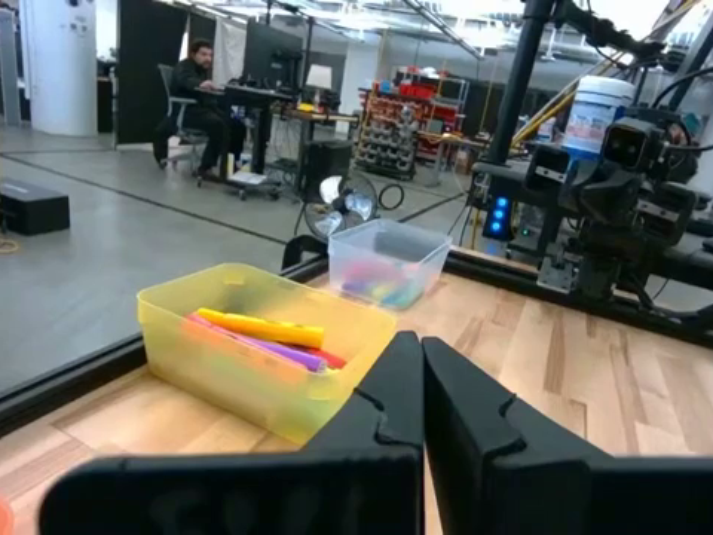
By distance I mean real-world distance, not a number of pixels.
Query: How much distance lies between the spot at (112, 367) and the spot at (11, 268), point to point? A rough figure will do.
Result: approximately 217 centimeters
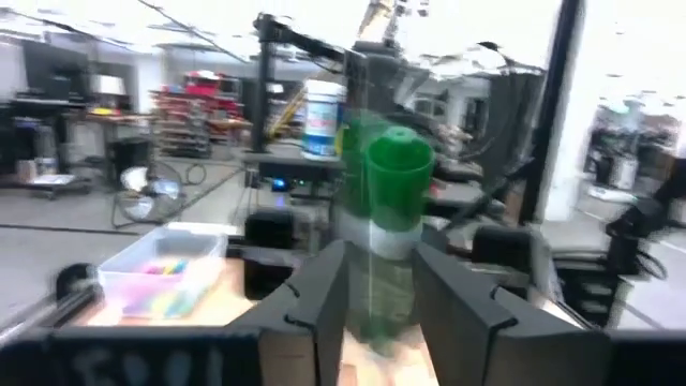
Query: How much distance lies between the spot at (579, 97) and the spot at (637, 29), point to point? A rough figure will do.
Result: approximately 139 centimeters
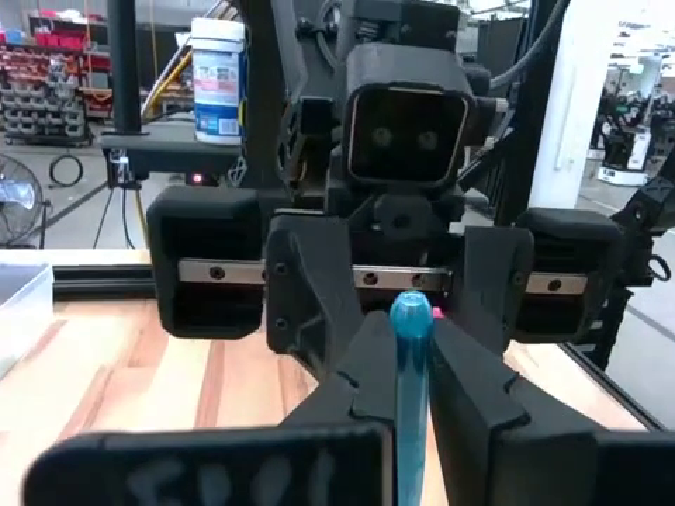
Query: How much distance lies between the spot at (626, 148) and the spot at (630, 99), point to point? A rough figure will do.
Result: approximately 50 centimeters
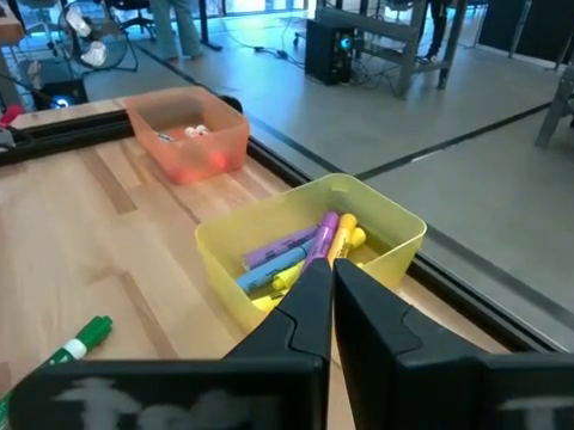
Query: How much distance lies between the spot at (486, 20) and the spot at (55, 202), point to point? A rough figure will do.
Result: approximately 522 centimeters
